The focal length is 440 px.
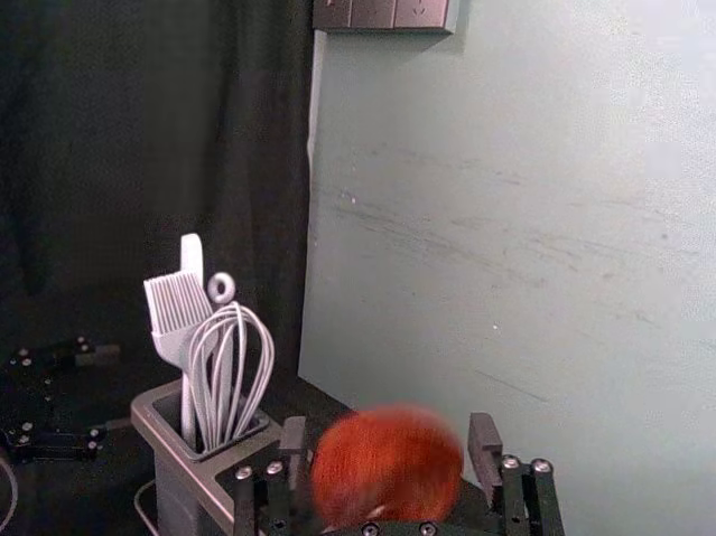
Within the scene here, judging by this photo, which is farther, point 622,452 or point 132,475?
point 622,452

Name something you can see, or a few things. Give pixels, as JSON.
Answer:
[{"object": "blurred spoon bowl", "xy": [386, 468]}]

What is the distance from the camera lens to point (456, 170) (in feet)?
2.350

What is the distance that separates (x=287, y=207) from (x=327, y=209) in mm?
81

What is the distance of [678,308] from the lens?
0.571 meters

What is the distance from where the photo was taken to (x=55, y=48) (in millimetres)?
624

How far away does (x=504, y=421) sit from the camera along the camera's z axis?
2.491ft

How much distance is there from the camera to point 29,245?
68.7 centimetres

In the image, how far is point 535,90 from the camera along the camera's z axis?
61.9 cm

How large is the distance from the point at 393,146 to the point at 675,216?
0.433 m

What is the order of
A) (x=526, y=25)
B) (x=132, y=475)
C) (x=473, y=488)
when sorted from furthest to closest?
(x=526, y=25), (x=473, y=488), (x=132, y=475)

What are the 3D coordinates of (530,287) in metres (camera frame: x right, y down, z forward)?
(0.267, 0.030, 0.683)

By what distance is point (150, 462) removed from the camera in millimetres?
428

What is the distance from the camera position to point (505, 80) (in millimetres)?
640

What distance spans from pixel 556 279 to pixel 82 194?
0.760 metres

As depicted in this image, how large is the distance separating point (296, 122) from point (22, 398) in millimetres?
657

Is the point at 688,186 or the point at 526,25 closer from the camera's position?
the point at 688,186

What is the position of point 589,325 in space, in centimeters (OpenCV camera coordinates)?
(33.9, 8.4, 64.2)
